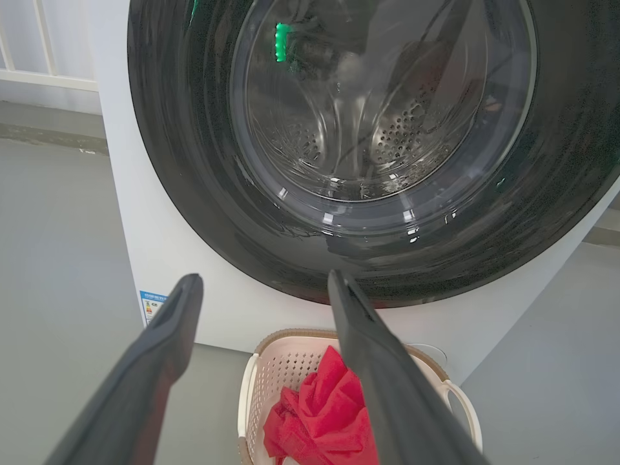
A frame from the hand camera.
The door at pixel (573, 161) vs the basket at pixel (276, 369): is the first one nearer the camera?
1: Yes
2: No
1

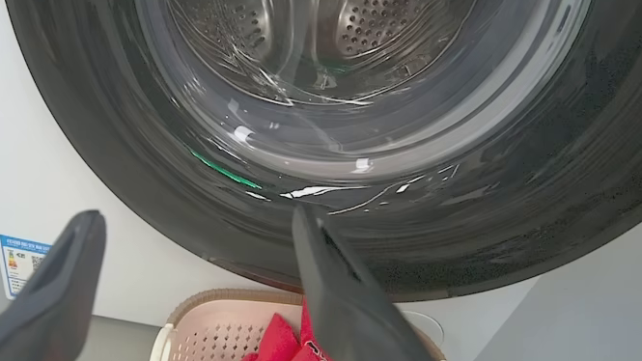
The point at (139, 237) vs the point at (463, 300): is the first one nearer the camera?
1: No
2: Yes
2

